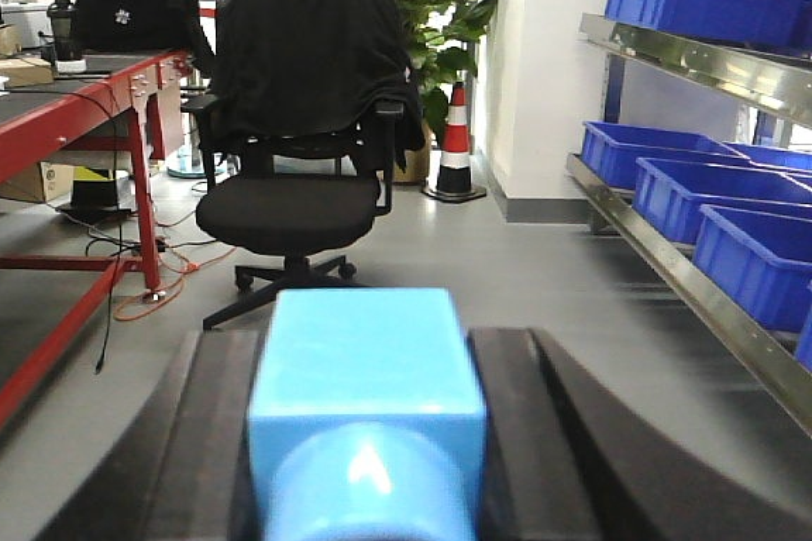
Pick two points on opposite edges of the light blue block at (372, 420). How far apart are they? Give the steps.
Physical size ≈ 2.8 cm
Edge pixels: (248, 420), (485, 420)
Apparent size = 485 - 248 = 237 px
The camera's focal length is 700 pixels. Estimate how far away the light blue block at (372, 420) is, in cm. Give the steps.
Depth = focal length · physical size / apparent size = 700 · 2.8 / 237 = 8.3 cm
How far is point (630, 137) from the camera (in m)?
2.499
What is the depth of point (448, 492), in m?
0.077
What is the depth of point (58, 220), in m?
2.879
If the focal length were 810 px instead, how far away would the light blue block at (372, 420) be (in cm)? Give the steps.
Depth = focal length · physical size / apparent size = 810 · 2.8 / 237 = 9.6 cm
